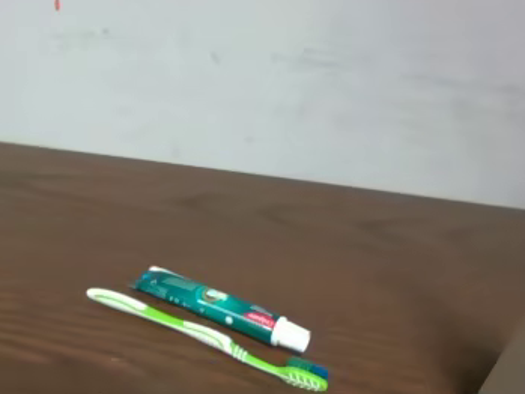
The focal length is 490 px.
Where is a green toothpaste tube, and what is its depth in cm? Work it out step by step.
Location: (242, 316)
Endpoints: (143, 275), (307, 343)
Size in pixels = √((307 − 143)² + (343 − 275)²) = 178 px
Physical size ≈ 13.9 cm
Depth = focal length × physical size ÷ size in pixels = 490 × 13.9 ÷ 178 = 38.3 cm
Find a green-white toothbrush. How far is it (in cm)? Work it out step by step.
Location: (303, 375)
Endpoints: (89, 296), (326, 382)
Size in pixels = √((326 − 89)² + (382 − 296)²) = 252 px
Physical size ≈ 18.2 cm
Depth = focal length × physical size ÷ size in pixels = 490 × 18.2 ÷ 252 = 35.4 cm
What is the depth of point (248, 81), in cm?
55.9
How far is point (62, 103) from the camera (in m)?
0.586
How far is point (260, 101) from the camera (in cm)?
57.1
